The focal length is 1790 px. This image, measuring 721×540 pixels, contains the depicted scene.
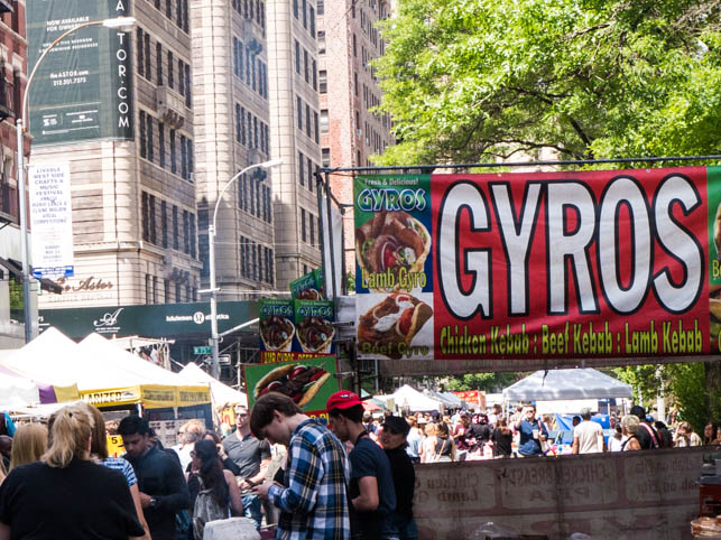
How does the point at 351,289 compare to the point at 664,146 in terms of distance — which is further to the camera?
the point at 664,146

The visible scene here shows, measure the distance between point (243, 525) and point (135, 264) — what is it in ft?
169

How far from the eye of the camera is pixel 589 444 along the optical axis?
31430 millimetres

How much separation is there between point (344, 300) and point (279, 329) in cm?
56

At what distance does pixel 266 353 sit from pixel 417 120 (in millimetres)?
22727

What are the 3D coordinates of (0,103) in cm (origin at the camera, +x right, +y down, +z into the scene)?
(-996, -464, 4912)

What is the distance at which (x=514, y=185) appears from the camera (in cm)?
1367

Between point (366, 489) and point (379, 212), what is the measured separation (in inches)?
156

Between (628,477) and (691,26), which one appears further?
(691,26)

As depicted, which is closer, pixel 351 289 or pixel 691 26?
pixel 351 289

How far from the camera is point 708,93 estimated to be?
74.6 feet

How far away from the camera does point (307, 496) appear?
932 centimetres

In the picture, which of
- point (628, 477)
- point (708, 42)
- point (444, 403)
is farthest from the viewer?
point (444, 403)

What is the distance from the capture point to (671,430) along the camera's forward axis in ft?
107

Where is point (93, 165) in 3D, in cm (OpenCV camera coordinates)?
(-949, -375, 6343)

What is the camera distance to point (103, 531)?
24.5 feet

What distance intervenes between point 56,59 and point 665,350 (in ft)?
172

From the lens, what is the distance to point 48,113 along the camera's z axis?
6366 centimetres

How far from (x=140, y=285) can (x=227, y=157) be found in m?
15.3

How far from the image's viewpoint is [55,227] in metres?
45.8

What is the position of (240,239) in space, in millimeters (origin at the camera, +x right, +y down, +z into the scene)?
(-5284, -1362, 79008)

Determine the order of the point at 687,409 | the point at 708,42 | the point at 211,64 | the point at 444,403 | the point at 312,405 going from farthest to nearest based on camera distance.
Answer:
the point at 211,64 → the point at 444,403 → the point at 687,409 → the point at 708,42 → the point at 312,405

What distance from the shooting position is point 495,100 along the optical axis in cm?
2877
